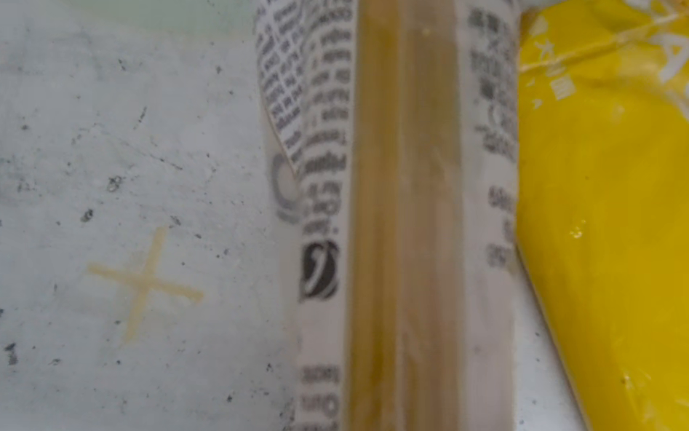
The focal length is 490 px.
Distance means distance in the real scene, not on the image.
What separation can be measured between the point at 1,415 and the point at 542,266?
0.516 ft

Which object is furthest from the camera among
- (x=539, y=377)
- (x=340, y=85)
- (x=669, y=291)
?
(x=539, y=377)

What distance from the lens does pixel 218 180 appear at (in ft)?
0.51

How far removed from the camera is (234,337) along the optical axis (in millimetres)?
150

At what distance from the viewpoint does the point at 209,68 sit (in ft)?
0.53

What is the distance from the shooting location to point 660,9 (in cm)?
13.4

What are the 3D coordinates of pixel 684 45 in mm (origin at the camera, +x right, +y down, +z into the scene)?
(98, -46, 132)

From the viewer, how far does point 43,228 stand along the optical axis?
0.15 meters

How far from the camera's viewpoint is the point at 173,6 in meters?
0.16

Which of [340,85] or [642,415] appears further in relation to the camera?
[642,415]

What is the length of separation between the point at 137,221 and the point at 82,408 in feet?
0.17

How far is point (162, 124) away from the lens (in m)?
0.16

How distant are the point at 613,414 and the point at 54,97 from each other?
184mm

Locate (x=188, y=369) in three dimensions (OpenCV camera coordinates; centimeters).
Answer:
(-4.5, 4.2, 15.0)

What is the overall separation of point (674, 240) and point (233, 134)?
0.426 ft

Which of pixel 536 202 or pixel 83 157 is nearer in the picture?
pixel 536 202

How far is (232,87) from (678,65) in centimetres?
13.2

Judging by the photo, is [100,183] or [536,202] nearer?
[536,202]

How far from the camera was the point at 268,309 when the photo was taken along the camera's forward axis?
0.496ft

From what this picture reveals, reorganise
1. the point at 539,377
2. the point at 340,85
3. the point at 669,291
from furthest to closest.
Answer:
the point at 539,377, the point at 669,291, the point at 340,85

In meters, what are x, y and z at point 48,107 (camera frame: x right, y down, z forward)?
(-0.087, -0.030, 0.159)

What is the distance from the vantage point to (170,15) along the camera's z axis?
0.16m

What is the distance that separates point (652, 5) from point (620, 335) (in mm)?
90
